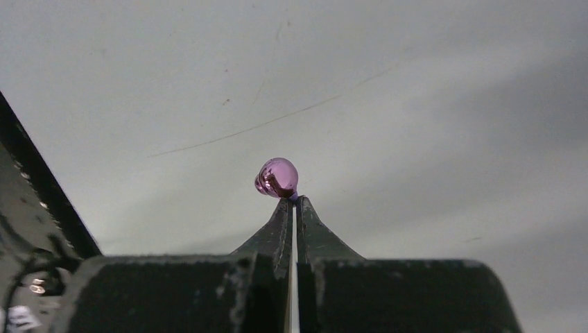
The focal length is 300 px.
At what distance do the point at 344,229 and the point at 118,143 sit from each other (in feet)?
0.772

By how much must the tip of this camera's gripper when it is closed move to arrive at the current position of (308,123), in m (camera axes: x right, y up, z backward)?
(0.011, 0.057, -0.122)

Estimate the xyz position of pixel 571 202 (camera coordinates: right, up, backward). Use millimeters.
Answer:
(286, -36, -308)

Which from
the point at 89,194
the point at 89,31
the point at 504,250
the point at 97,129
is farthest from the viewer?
the point at 504,250

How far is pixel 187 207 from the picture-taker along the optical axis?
0.299 meters

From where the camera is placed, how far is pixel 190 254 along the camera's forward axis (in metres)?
0.319

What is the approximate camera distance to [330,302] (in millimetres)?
34

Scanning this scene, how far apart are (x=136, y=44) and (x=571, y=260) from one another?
497 mm

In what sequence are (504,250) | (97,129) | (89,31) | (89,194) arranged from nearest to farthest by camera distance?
(89,31), (97,129), (89,194), (504,250)

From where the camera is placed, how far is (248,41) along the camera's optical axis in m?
0.246

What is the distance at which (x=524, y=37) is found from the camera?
0.250 metres

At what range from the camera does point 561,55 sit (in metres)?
0.256

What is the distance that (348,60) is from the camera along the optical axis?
0.830ft

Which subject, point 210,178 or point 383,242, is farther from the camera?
point 383,242

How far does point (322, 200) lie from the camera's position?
299mm

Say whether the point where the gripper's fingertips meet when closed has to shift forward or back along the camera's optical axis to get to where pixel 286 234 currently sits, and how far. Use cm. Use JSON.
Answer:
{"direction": "back", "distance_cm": 5.5}

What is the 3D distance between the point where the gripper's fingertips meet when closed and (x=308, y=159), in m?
0.137

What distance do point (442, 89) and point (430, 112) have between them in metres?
0.021

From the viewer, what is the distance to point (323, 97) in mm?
264

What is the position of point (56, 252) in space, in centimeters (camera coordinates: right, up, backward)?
(-25.1, -8.9, -30.9)

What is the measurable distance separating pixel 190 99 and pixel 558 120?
0.339m

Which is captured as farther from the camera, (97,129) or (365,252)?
(365,252)

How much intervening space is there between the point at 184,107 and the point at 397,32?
194mm

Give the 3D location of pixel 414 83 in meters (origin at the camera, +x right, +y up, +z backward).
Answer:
(0.104, 0.074, -0.261)

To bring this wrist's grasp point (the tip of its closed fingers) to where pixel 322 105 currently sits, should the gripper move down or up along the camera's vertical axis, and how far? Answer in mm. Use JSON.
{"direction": "up", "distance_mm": 73}

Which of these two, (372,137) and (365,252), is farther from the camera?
(365,252)

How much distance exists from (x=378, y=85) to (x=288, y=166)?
0.161 m
